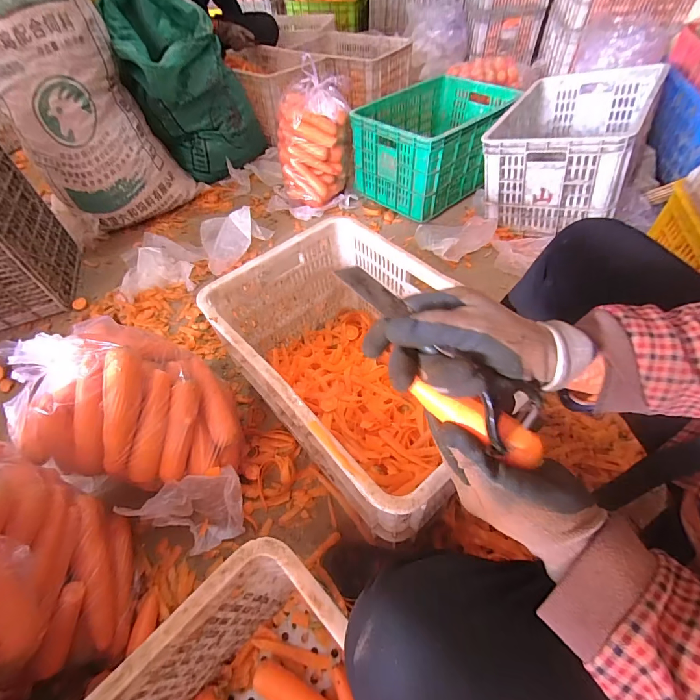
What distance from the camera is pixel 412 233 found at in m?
1.16

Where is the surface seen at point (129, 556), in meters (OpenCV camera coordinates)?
(-0.370, 0.347, 0.611)

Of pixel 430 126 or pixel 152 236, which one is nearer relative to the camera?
pixel 152 236

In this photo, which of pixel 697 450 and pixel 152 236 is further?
pixel 152 236

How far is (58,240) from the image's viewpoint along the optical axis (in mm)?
1099

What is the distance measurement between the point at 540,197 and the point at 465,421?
931 millimetres

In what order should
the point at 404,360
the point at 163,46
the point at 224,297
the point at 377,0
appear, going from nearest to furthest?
1. the point at 404,360
2. the point at 224,297
3. the point at 163,46
4. the point at 377,0

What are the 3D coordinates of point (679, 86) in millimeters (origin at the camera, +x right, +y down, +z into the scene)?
(960, -769, 1061)

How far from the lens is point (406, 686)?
21.2 centimetres

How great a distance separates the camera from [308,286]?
0.82 metres

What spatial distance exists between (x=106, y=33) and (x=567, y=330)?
147.7 cm

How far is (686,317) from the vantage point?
29.7 centimetres

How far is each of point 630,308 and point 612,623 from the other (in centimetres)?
22.9

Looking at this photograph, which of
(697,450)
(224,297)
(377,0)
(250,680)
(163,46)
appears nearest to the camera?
(697,450)

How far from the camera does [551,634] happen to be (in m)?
0.23

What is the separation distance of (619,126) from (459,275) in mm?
746

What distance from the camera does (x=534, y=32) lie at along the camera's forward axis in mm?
1827

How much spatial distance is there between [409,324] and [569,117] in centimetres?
139.5

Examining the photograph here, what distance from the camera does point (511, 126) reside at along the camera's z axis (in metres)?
1.08

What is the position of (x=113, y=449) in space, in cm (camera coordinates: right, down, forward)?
(-37.7, 15.9, 58.2)

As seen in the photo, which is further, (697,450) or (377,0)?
(377,0)

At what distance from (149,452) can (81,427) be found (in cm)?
10.6

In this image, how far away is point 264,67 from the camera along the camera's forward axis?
179.7 centimetres
